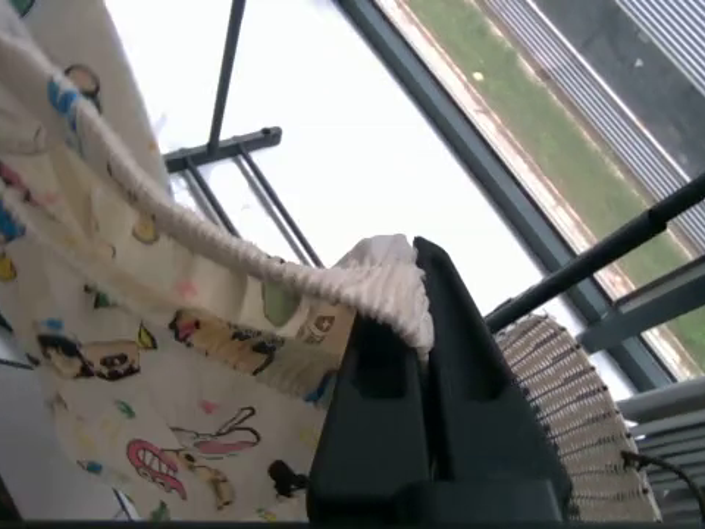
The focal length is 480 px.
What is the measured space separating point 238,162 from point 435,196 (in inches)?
22.33

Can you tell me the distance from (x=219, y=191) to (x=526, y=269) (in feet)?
2.914

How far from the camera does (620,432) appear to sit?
27.81 inches

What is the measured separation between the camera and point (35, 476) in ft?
1.871

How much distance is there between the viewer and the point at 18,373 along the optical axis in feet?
1.978

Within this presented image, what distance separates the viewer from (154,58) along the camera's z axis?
1260 mm

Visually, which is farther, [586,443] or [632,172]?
[632,172]

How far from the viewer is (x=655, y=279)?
1.252 metres

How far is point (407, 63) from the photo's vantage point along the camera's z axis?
5.065ft

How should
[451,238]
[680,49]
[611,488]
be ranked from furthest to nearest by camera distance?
[451,238]
[680,49]
[611,488]

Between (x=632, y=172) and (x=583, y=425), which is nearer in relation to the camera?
(x=583, y=425)

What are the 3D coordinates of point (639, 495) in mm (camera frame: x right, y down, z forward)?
(419, 338, 668)

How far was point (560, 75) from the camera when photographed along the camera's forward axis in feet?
4.113

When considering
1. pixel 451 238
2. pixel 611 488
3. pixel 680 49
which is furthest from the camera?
pixel 451 238

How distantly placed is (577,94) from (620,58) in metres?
0.131

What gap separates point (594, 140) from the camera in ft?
4.092

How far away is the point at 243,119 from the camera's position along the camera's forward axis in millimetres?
1278

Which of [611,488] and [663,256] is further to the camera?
[663,256]

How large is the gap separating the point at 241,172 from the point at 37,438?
2.533ft

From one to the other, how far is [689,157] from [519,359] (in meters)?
0.718

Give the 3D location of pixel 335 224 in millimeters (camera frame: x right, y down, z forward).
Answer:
(-41, -105, 1231)

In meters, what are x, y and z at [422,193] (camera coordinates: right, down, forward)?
(0.206, -0.209, 1.383)

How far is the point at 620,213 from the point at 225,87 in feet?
3.481
